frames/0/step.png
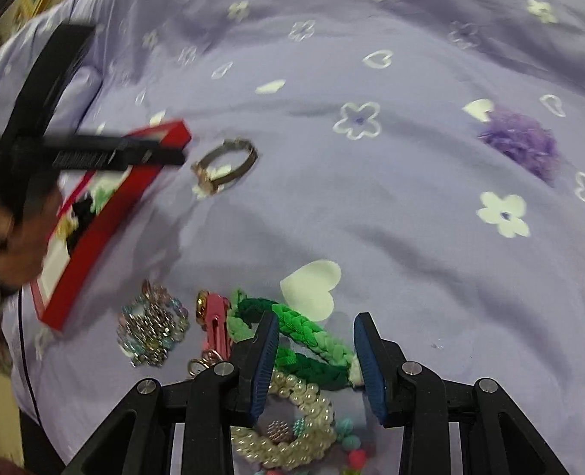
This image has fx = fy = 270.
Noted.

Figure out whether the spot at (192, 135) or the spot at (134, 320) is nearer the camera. spot at (134, 320)
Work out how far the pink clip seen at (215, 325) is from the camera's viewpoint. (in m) 0.150
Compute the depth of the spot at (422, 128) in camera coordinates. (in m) 0.187
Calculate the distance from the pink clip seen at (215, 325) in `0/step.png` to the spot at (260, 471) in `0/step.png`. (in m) 0.090
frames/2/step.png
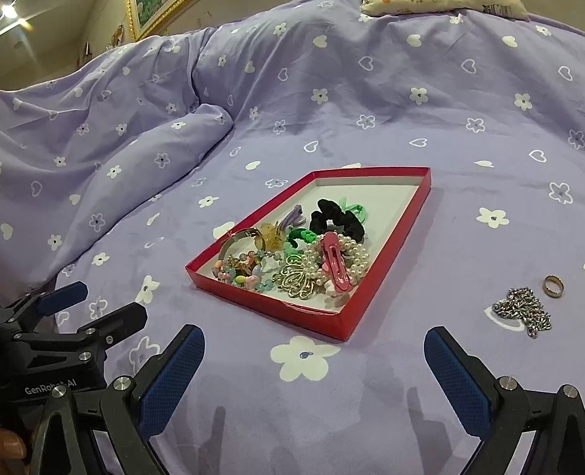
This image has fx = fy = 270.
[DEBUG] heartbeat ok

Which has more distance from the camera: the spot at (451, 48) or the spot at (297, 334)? spot at (451, 48)
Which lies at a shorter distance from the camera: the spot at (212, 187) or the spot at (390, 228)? spot at (390, 228)
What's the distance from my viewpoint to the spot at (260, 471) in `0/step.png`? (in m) 0.093
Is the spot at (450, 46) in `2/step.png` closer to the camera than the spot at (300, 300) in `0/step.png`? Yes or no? no
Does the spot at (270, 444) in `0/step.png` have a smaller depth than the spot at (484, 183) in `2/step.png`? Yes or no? yes
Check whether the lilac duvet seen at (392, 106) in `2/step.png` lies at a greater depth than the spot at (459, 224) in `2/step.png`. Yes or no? yes
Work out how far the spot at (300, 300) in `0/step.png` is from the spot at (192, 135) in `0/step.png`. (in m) 0.259
